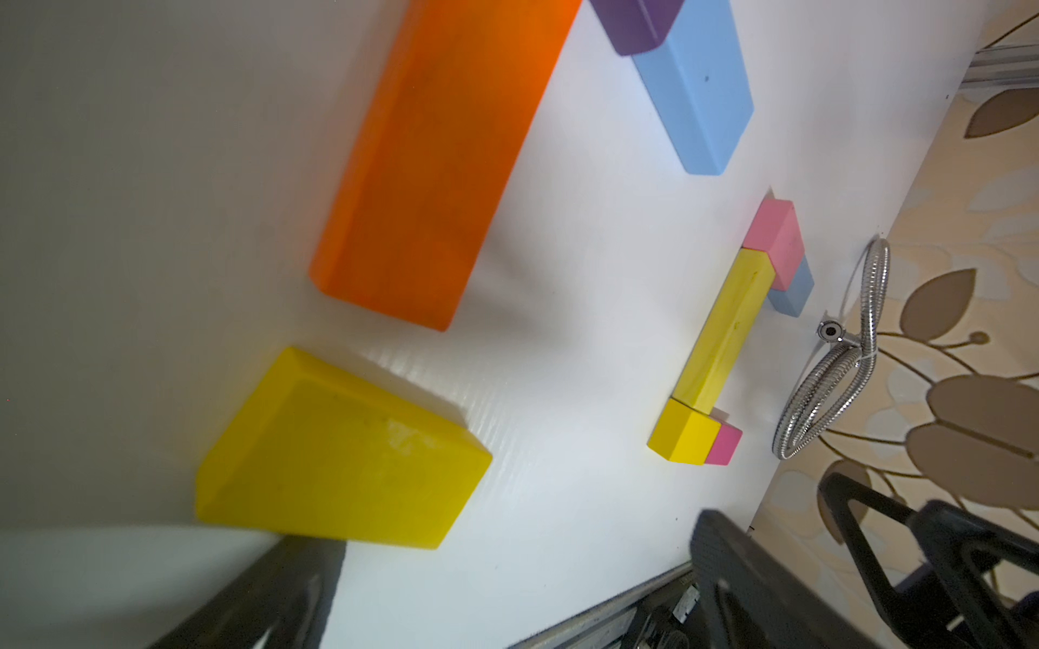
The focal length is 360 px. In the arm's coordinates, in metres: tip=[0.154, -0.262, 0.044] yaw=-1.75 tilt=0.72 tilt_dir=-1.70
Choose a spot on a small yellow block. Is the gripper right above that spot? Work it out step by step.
Small yellow block: at (336, 450)
Spot straight below the gripper: (482, 487)
Offset right in the picture: about -0.033 m
Offset up in the picture: about 0.032 m
Picture right, in the arm's axes = (cos(yaw), sin(yaw)) = (cos(-1.75), sin(-1.75)) = (-0.178, -0.984)
Picture up, in the arm's axes = (-sin(yaw), cos(yaw)) = (0.984, -0.178)
Move = offset right * picture right + offset up * picture up = -0.033 * (-0.178, -0.984) + 0.032 * (0.984, -0.178) = (0.037, 0.027) m
New position = tip + move = (0.154, -0.262) + (0.037, 0.027) = (0.191, -0.235) m
Distance to move = sqrt(0.037^2 + 0.027^2) = 0.046 m
Lined up (within 0.02 m)? 0.046 >= 0.02, so no
